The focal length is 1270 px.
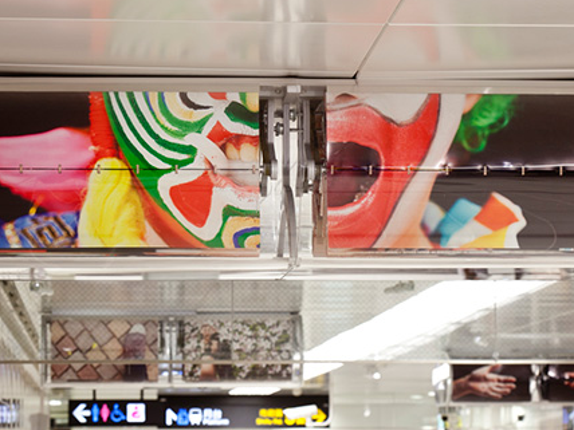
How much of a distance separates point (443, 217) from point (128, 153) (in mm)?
1075

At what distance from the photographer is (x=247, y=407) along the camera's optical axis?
12634mm

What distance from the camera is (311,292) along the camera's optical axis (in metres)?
9.12

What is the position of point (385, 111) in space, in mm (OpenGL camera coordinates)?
(336, 352, -4335)

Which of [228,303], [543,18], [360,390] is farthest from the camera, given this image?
[360,390]

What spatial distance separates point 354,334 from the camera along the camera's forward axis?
1008cm

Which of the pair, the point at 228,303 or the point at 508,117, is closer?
the point at 508,117

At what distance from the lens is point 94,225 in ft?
13.7

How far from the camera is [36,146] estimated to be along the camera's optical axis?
4.17 m

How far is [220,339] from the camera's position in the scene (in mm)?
9480

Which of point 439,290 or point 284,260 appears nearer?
point 284,260

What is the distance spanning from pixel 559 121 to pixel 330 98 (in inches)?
31.2

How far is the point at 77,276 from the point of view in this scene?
4.27 metres

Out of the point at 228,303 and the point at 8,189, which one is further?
the point at 228,303

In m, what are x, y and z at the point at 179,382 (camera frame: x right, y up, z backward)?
(-0.79, -1.23, -9.34)

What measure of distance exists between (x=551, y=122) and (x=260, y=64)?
3.34ft

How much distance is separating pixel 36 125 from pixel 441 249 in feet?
4.61

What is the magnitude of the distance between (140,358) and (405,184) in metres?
5.72

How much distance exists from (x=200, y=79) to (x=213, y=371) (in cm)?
546

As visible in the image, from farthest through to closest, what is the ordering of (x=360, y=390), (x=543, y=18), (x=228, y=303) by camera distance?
(x=360, y=390) > (x=228, y=303) > (x=543, y=18)

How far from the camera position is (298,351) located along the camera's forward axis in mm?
9790

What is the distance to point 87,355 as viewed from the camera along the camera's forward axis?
9.52 metres

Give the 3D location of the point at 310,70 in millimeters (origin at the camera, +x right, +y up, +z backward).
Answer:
(81, 498, -4370)
